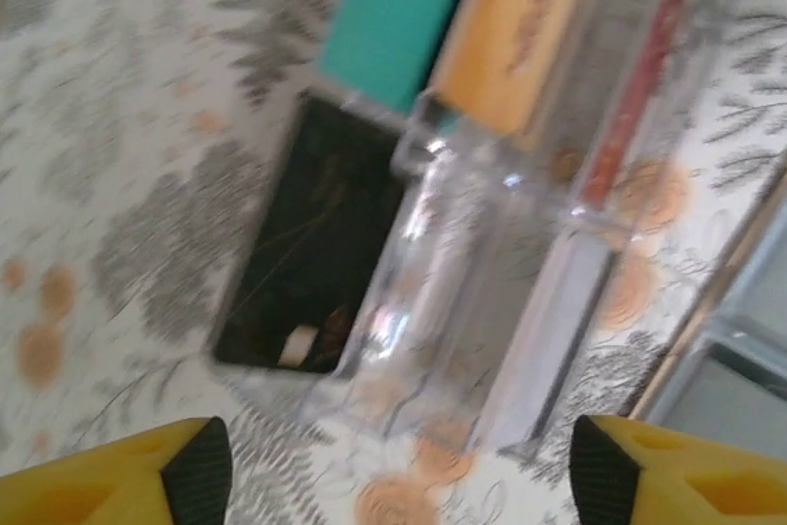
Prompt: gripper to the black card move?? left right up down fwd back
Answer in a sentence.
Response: Shift 0.8 inches to the left, 0.2 inches up and 3.4 inches forward.

